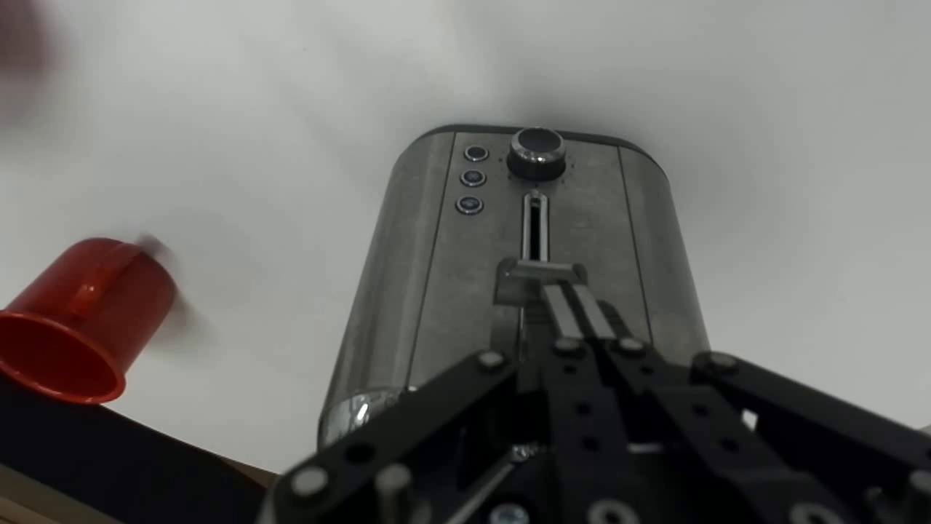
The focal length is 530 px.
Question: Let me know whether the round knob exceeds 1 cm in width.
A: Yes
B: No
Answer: A

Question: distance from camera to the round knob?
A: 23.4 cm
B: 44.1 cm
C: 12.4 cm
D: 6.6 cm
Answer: A

